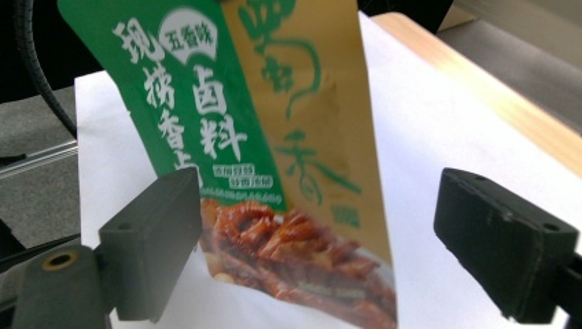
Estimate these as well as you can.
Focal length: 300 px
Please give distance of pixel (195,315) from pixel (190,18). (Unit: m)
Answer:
Somewhere around 0.225 metres.
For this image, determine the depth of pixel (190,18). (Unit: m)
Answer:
Depth: 0.123 metres.
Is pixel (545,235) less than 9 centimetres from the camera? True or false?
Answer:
True.
